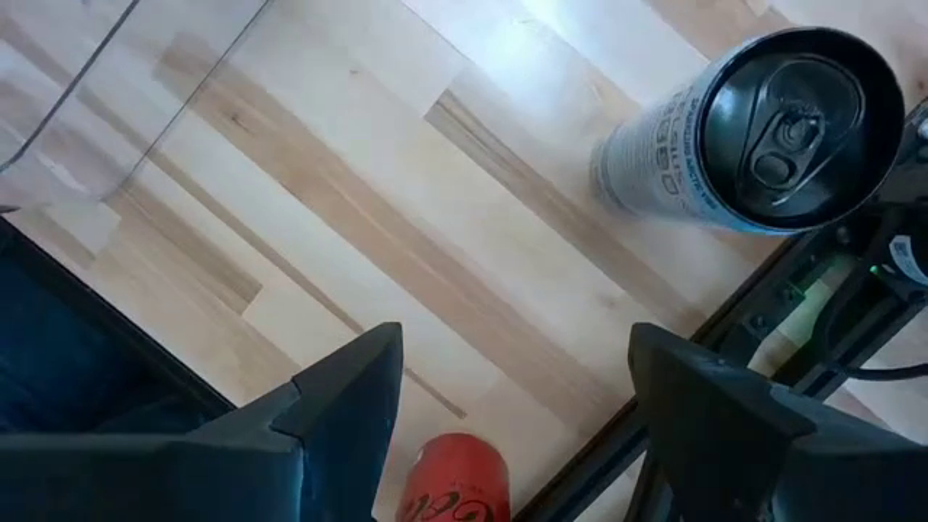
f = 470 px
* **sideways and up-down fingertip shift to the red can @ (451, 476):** Left: 22 mm, down: 146 mm.
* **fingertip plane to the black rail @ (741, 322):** 139 mm.
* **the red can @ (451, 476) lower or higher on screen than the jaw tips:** Lower.
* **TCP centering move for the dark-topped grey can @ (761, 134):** Right: 69 mm, up: 43 mm.
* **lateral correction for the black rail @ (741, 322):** Right.
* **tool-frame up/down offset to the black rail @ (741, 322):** Down: 68 mm.
